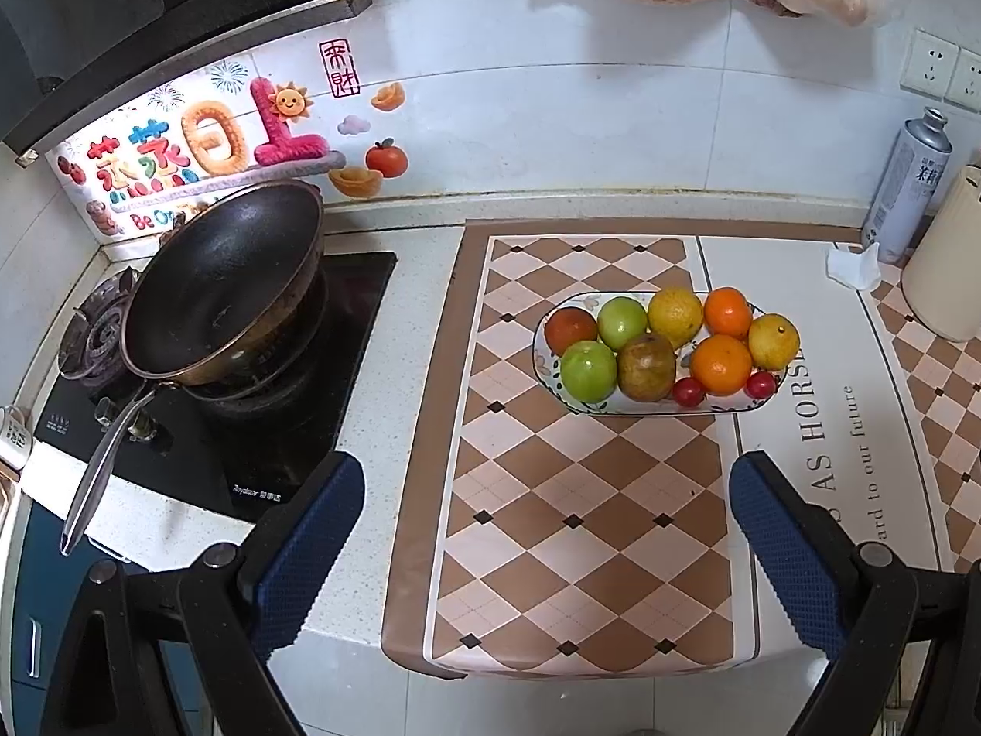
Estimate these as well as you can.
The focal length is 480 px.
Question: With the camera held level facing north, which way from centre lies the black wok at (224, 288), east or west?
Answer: west

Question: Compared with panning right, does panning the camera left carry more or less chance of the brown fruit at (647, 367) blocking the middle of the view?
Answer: less

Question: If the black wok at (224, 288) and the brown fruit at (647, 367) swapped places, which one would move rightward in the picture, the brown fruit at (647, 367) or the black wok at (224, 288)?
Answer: the black wok

